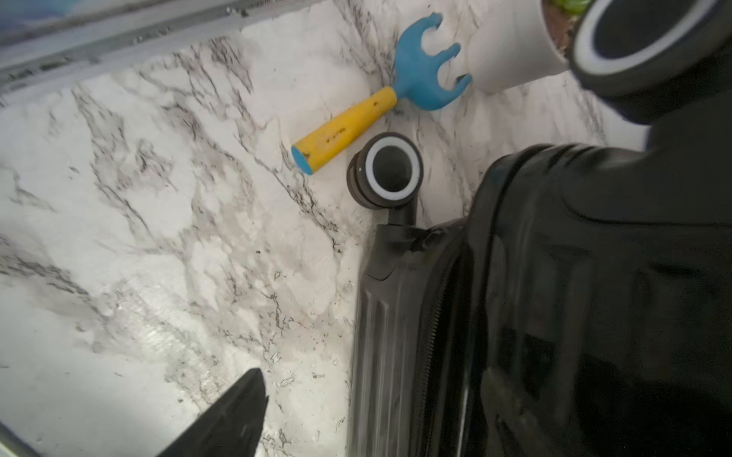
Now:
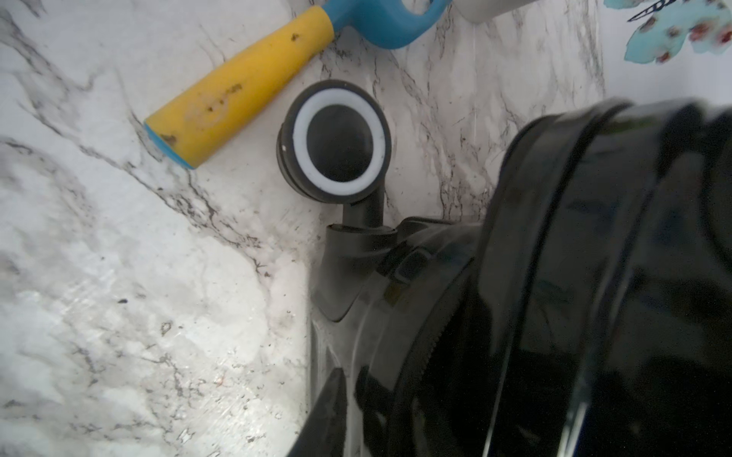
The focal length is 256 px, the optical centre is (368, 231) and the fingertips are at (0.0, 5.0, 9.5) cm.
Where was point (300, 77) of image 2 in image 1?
[372, 128]
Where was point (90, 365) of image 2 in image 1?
[234, 290]
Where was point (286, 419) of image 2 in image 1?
[340, 367]
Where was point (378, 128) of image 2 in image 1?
[415, 161]
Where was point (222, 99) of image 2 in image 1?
[334, 136]
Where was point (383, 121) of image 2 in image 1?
[419, 156]
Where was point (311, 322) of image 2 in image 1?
[364, 291]
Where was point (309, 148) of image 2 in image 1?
[373, 170]
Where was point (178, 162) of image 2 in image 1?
[302, 170]
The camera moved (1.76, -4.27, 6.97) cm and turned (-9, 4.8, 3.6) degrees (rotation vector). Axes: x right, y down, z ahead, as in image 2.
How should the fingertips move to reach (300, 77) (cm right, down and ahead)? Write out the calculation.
In image 1: (372, 128)
Lens distortion: small
Corrected for the turn = (372, 128) rotated by (9, -4.8, -3.6) degrees = (342, 78)
Shift in x = 342 - 300 = 42 px
Pixels from centre = 342 - 368 = -26 px
Depth = (focal length * move right - pixels from centre * move ahead) / shift = (256 * 1.76 - (-26) * 6.97) / 42 = (450.56 - (-181.22)) / 42 = 631.78 / 42 = 15.0 cm
Right of the camera ~ -3.9 cm
Down from the camera ~ -8.5 cm
From the fingertips = (right, down, depth) - fingertips = (-3.9, -8.5, 15.0) - (0.0, 5.0, 9.5) = (-3.9, -13.5, 5.5) cm
Would closing now pinch that exact spot? no
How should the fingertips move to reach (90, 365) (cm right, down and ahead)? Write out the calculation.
In image 1: (234, 290)
Lens distortion: small
Corrected for the turn = (234, 290) rotated by (9, -4.8, -3.6) degrees = (212, 260)
Shift in x = 212 - 90 = 122 px
Pixels from centre = 212 - 368 = -156 px
Depth = (focal length * move right - pixels from centre * move ahead) / shift = (256 * 1.76 - (-156) * 6.97) / 122 = (450.56 - (-1087.32)) / 122 = 1537.88 / 122 = 12.6 cm
Right of the camera ~ -13.8 cm
Down from the camera ~ 6.2 cm
From the fingertips = (right, down, depth) - fingertips = (-13.8, 6.2, 12.6) - (0.0, 5.0, 9.5) = (-13.8, 1.2, 3.1) cm
Would closing now pinch that exact spot? no
